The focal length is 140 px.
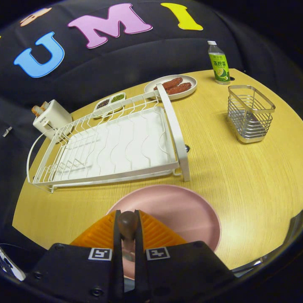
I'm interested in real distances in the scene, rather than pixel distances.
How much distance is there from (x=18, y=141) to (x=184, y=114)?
1072 mm

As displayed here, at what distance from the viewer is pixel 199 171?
9.95 inches

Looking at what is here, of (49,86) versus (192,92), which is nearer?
(192,92)

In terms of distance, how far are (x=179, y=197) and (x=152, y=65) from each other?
695 mm

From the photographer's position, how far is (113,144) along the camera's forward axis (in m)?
0.362

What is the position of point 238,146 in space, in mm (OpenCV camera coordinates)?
(190, -15, 254)

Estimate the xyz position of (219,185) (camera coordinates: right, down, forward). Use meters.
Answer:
(0.126, 0.067, 0.222)

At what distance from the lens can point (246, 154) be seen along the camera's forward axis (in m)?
0.235

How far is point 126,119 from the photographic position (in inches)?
16.41

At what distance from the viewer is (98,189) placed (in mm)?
297

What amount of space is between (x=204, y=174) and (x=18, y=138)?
114.1 centimetres

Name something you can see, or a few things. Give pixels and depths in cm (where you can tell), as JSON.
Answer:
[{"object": "spoon", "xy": [128, 225]}, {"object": "pink plate", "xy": [180, 210], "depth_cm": 20.3}, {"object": "bench", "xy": [260, 181]}]

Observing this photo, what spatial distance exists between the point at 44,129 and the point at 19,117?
1.741 feet

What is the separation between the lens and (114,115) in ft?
1.528

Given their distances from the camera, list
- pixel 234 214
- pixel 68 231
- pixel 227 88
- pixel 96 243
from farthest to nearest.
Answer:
1. pixel 227 88
2. pixel 68 231
3. pixel 234 214
4. pixel 96 243

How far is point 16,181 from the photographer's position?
533 mm

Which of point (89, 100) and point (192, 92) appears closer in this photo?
point (192, 92)

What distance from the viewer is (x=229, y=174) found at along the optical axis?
8.93 inches
